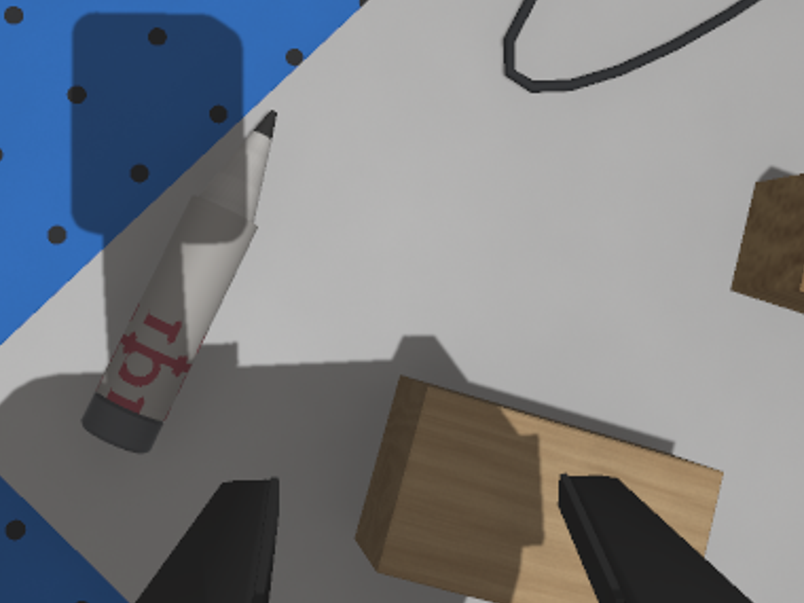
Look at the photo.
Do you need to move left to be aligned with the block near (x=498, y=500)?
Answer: nope
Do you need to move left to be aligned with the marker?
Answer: yep
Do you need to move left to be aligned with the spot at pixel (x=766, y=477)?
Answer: nope
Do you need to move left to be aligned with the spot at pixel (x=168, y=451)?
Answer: yep
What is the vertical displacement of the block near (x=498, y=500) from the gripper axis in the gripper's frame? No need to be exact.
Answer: down by 48 mm
